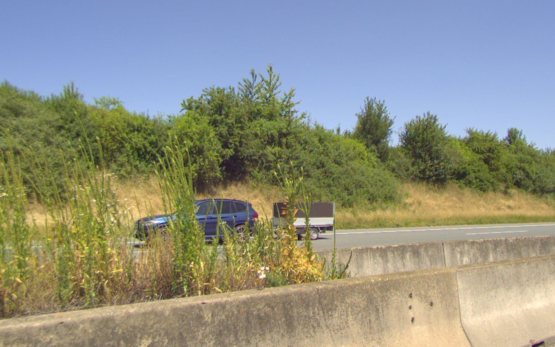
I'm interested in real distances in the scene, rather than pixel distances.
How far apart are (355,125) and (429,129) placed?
8.61 m

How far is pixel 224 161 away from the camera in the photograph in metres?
30.1

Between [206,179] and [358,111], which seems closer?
[206,179]

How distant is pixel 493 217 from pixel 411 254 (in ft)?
109

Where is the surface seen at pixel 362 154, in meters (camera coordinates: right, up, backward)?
(7.72, 1.61, -36.30)

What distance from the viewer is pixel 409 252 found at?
19.9 feet

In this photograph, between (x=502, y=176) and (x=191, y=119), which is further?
(x=502, y=176)

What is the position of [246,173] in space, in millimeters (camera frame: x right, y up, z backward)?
(-2393, -32, -30653)

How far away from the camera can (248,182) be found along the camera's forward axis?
30.1 metres

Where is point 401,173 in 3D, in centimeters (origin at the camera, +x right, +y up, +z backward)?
(1192, -7, -3844)

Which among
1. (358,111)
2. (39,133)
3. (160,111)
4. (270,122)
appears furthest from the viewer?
(358,111)

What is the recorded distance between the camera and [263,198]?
28.2 metres

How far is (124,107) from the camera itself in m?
28.5

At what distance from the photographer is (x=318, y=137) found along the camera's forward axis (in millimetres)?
35020

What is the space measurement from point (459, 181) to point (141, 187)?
34.8m

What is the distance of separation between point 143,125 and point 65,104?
198 inches

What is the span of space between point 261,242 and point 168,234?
1.11 metres

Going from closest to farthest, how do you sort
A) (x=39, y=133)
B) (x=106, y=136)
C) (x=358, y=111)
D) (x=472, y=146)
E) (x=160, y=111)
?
1. (x=39, y=133)
2. (x=106, y=136)
3. (x=160, y=111)
4. (x=358, y=111)
5. (x=472, y=146)

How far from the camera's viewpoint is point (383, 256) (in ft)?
18.9

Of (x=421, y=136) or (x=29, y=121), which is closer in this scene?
(x=29, y=121)

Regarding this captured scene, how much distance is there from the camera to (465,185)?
1738 inches

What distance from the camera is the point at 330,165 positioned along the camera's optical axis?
32.5 meters

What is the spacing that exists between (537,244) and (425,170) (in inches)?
1361
